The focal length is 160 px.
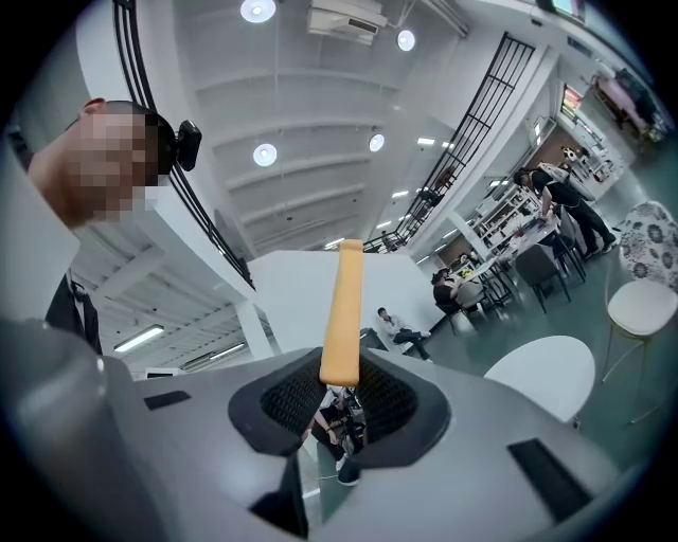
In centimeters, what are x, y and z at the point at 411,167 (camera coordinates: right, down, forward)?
(336.1, -473.5, 641.4)

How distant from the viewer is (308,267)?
3.587 metres

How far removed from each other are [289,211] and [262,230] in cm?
132.3

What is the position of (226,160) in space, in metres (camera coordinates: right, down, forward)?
(-3.047, -2.915, 3.277)

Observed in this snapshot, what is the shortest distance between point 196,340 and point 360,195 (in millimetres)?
8043

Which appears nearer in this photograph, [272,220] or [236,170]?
[236,170]

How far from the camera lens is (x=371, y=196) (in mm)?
7134

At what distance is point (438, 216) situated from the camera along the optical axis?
4649 mm

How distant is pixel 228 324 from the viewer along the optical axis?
3040mm

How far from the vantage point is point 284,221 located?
615.0 centimetres

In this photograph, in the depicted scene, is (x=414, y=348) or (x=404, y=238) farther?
(x=404, y=238)

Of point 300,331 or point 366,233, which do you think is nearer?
point 300,331

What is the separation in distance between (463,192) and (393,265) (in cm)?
297.4

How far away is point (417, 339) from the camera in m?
2.330

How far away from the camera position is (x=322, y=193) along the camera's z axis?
239.80 inches

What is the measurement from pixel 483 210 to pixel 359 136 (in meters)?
4.678

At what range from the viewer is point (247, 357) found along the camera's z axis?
4069 millimetres

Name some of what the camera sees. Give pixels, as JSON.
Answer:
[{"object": "bread", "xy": [342, 312]}]
